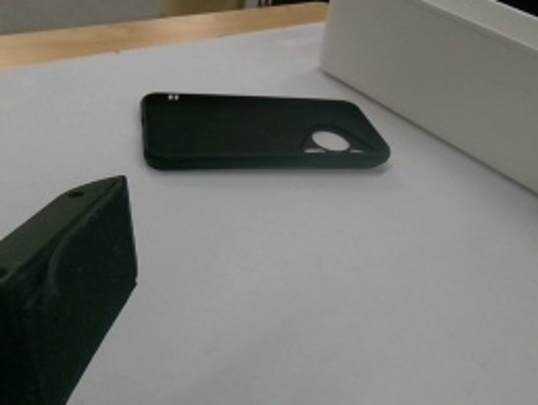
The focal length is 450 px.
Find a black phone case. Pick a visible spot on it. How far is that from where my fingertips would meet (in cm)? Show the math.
Where the fingertips would meet: at (332, 198), depth ≈ 11.2 cm
Black phone case: at (209, 132), depth ≈ 30.8 cm
Forward = object depth - fingertip depth = 30.8 - 11.2 = 19.6 cm
Right of the fingertips ≈ -6.6 cm
Down from the fingertips ≈ -4.1 cm
Distance = sqrt(forward^2 + right^2 + down^2) = sqrt(19.6^2 + (-6.6)^2 + (-4.1)^2) = 21.1 cm
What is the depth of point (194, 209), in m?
0.250
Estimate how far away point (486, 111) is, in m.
0.333
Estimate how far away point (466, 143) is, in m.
0.354
